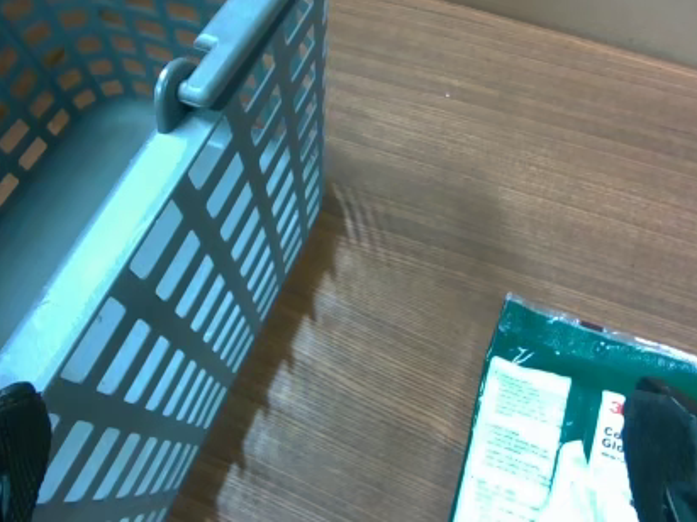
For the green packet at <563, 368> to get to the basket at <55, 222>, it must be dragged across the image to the left.
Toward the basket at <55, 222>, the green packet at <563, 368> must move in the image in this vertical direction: up.
